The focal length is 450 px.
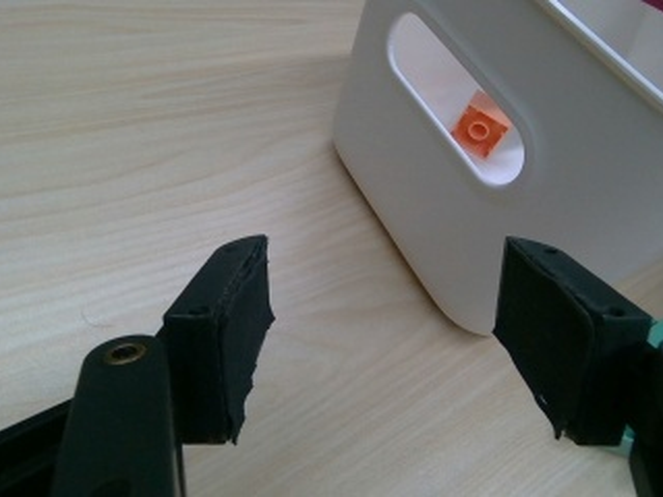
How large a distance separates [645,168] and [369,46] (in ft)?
0.431

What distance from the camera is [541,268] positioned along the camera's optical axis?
85mm

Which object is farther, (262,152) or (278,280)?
(262,152)

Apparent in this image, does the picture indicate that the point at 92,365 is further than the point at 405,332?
No

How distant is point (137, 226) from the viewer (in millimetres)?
222

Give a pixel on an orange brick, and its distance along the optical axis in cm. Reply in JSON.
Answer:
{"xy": [479, 127], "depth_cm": 30.1}

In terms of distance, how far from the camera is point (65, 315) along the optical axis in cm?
19.1

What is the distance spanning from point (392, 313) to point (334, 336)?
3.4cm

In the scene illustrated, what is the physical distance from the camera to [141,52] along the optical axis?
28.8cm

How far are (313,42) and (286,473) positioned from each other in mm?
293

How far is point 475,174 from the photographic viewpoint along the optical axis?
0.566ft

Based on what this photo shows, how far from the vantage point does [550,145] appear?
141 millimetres

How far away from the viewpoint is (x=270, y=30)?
33.4 cm

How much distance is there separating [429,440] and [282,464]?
0.218 ft

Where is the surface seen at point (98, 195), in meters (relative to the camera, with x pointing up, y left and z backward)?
(0.026, 0.116, -0.226)

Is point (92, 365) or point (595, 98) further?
point (595, 98)

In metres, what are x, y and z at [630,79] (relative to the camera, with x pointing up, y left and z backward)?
(0.044, -0.078, -0.114)

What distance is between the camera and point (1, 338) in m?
0.181
